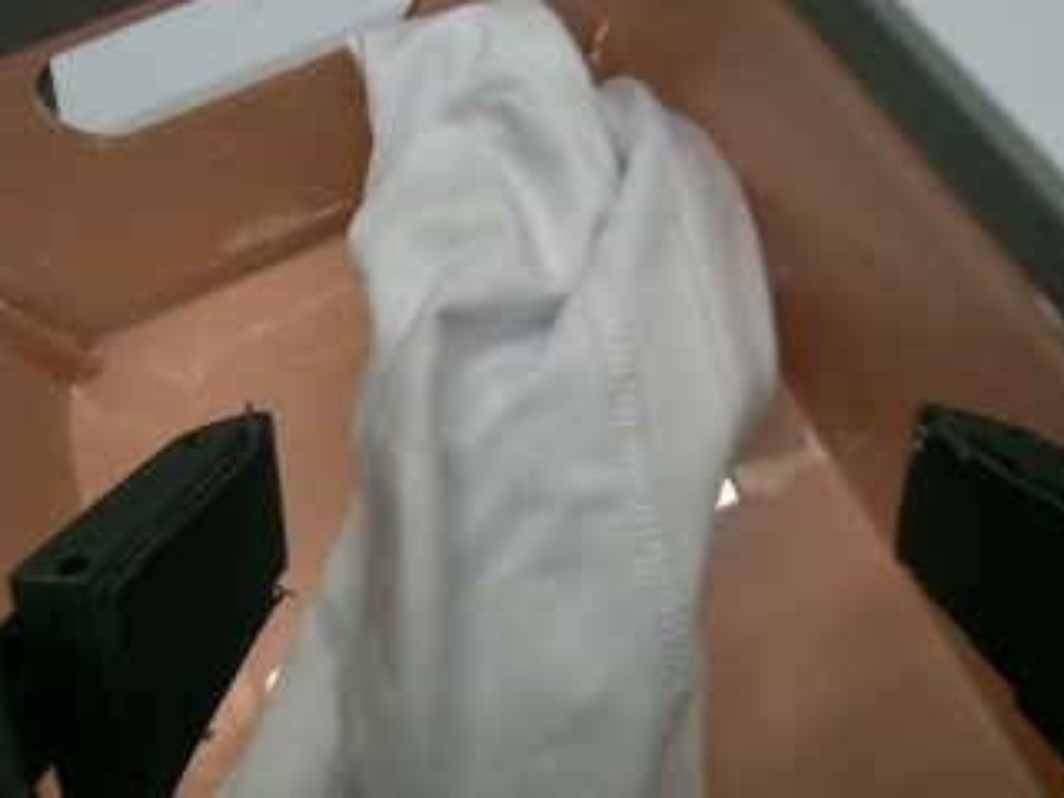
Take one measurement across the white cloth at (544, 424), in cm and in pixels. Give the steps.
Real size: about 6.0 cm
Edge pixels: (359, 394), (730, 455)
Size in pixels = sqrt((730 - 359)^2 + (455 - 394)^2) = 376 px
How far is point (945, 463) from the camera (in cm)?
8.4
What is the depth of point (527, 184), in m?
0.13
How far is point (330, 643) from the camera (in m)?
0.11
